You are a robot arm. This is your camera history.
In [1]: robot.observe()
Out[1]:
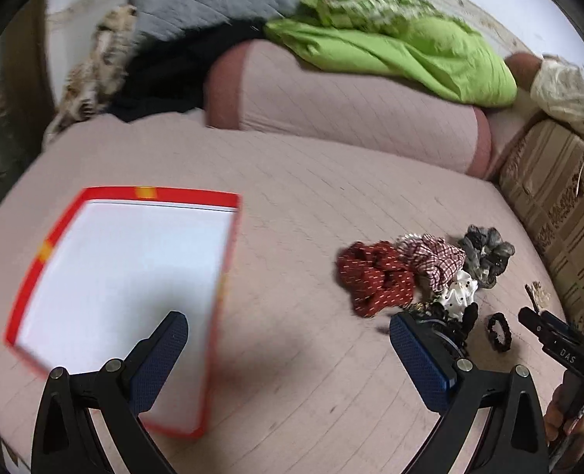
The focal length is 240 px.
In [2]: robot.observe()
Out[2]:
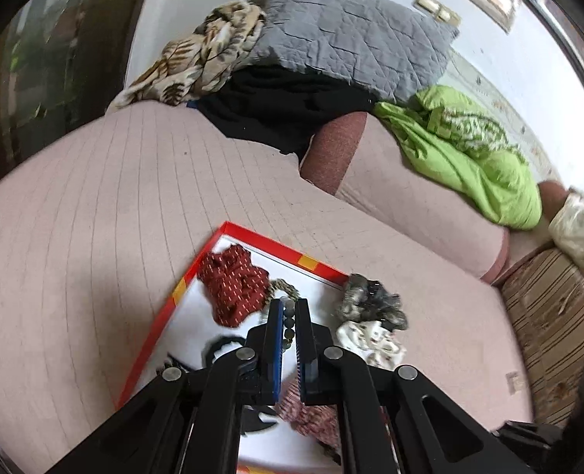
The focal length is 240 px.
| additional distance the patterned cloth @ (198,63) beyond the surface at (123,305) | 30 centimeters |
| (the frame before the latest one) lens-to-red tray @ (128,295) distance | 20 centimeters |
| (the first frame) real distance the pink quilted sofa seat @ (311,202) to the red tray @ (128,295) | 27 centimeters |
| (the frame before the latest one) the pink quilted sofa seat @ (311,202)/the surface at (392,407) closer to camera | the surface at (392,407) |
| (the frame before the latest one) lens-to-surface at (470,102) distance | 45 centimeters |
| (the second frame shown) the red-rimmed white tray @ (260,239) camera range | 32 centimeters |
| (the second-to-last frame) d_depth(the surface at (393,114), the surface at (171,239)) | 22 centimeters |
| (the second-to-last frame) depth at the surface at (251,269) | 26 centimeters |
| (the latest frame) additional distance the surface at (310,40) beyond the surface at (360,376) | 42 centimeters |
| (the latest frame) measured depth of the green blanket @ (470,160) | 53 centimeters |
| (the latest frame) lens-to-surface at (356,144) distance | 54 centimeters |
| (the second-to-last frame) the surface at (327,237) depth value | 30 centimeters |
